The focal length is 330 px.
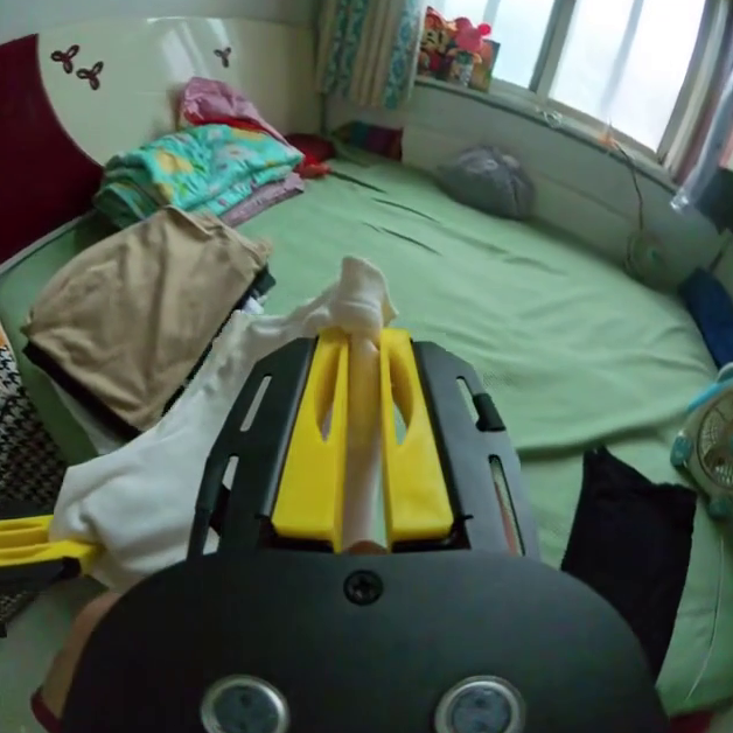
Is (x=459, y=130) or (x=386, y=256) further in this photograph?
(x=459, y=130)

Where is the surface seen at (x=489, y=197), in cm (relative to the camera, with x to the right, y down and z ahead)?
(55.6, -74.6, 127.7)

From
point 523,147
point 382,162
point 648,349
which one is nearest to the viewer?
point 648,349

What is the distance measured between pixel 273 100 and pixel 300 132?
0.273 meters

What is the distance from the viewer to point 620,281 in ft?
3.725

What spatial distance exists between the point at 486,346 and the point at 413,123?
138.5 cm

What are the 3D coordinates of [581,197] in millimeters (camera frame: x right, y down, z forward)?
(1057, -800, 1250)

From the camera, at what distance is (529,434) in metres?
0.564

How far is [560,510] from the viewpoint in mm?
470

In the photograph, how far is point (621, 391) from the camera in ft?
2.229

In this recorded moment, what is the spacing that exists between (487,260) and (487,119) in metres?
0.866

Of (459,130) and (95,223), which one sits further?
(459,130)

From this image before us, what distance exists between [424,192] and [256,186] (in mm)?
775

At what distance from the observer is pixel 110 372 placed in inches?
16.35

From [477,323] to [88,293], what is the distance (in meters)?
0.805

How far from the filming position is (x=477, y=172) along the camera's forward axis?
1.250 m

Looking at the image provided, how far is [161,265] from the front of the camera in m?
0.476

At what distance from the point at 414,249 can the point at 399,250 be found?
56 millimetres

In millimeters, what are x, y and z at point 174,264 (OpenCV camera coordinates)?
(-332, -170, 487)

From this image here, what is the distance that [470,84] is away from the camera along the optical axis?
1.229m

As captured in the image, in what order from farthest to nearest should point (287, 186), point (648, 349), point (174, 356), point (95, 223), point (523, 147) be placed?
point (523, 147)
point (287, 186)
point (648, 349)
point (95, 223)
point (174, 356)

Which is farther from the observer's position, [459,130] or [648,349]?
[459,130]

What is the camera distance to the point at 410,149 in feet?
4.870
